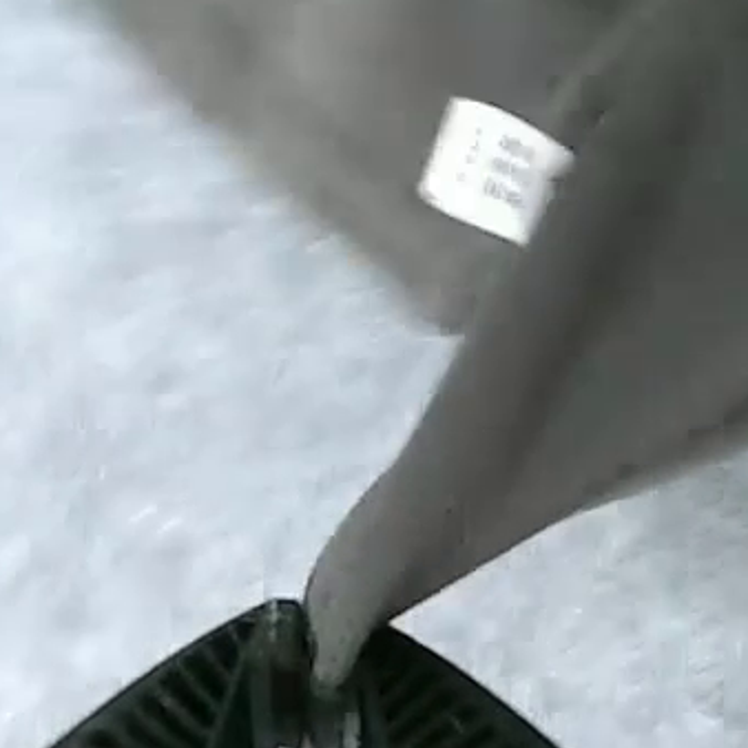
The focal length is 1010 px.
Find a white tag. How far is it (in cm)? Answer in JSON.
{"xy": [494, 167], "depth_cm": 21.0}
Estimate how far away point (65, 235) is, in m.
0.233
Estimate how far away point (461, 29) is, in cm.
20.7
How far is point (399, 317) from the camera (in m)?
0.221
